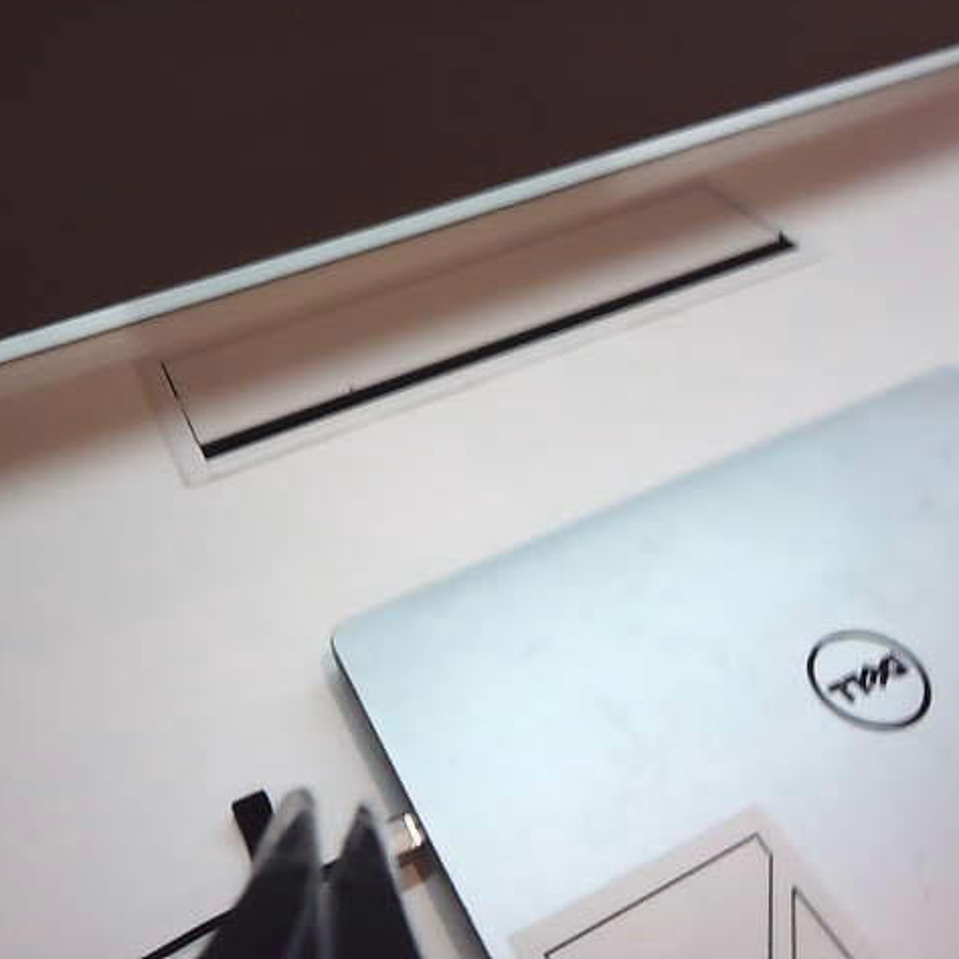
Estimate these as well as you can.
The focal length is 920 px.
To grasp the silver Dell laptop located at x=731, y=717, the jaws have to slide right.
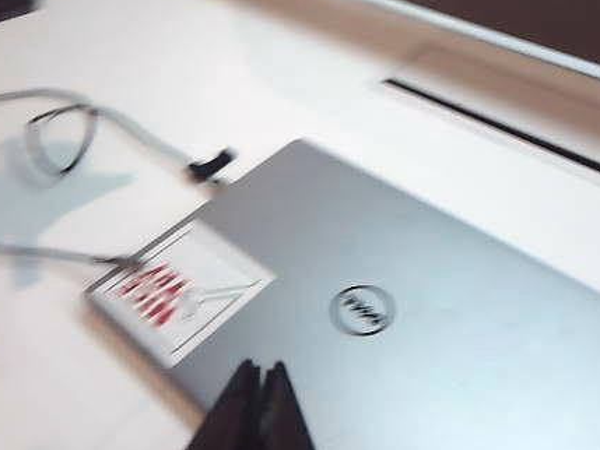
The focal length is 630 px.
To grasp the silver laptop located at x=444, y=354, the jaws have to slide right.
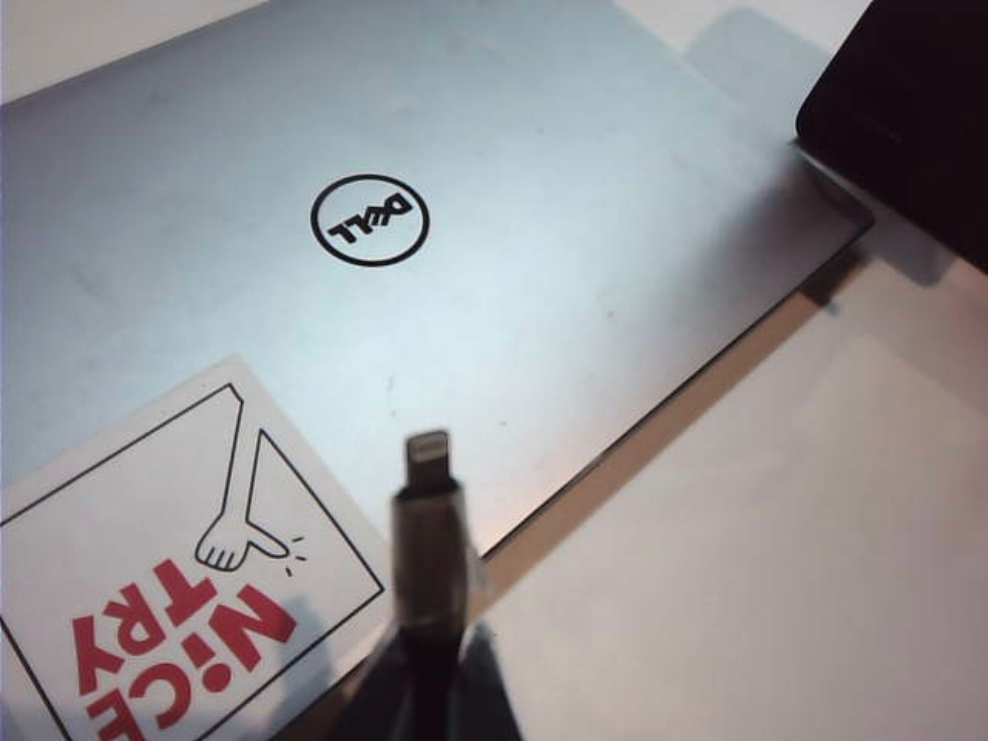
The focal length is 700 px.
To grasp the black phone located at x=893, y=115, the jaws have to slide right.
